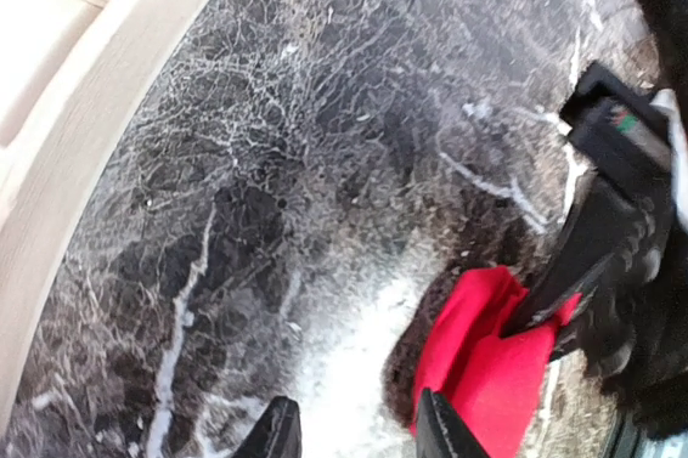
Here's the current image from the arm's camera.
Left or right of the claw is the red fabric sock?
right

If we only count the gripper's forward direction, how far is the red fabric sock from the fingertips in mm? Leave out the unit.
32

